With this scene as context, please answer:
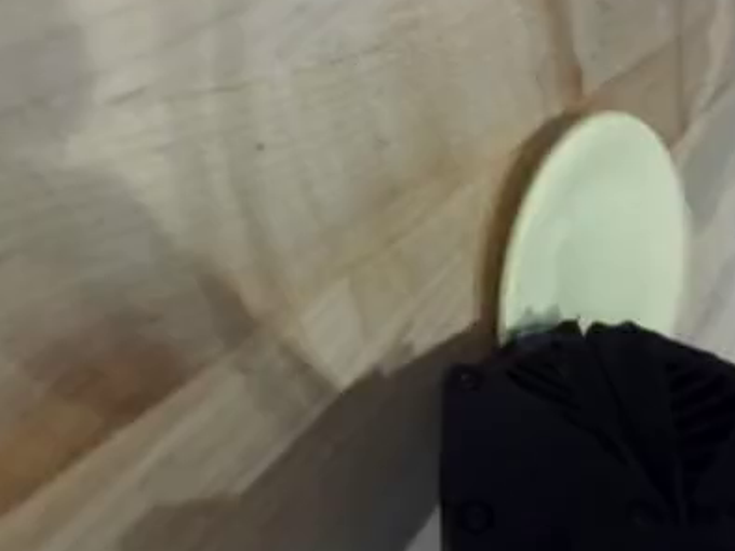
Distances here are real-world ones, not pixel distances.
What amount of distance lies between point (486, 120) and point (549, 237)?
0.040 m

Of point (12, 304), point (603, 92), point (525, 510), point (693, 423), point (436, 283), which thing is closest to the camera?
point (12, 304)

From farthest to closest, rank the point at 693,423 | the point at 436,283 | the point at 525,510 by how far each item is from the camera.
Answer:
1. the point at 436,283
2. the point at 693,423
3. the point at 525,510

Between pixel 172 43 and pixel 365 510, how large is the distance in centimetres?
10.9

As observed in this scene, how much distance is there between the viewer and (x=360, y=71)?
14.7 cm

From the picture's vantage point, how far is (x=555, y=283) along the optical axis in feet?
0.629

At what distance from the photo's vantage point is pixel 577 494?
12.6 centimetres

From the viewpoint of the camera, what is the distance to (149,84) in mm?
114

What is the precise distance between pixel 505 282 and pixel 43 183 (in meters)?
0.121

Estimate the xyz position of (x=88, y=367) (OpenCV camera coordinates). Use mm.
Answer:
(-43, 14, 110)

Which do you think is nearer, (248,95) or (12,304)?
(12,304)

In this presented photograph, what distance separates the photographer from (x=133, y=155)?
0.370 ft

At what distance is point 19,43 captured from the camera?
0.327 ft

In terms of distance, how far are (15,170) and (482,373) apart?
0.342 feet

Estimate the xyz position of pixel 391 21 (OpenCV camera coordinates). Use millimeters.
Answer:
(6, -57, 153)

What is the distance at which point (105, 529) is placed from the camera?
0.375 feet

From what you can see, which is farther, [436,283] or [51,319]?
[436,283]

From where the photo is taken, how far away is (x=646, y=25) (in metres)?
0.254

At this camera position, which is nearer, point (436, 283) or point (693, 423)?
point (693, 423)

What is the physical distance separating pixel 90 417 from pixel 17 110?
47 mm

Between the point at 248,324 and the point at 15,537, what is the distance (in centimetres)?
5.0

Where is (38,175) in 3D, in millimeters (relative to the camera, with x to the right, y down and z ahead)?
(-47, -14, 103)

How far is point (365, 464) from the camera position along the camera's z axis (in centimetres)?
16.0
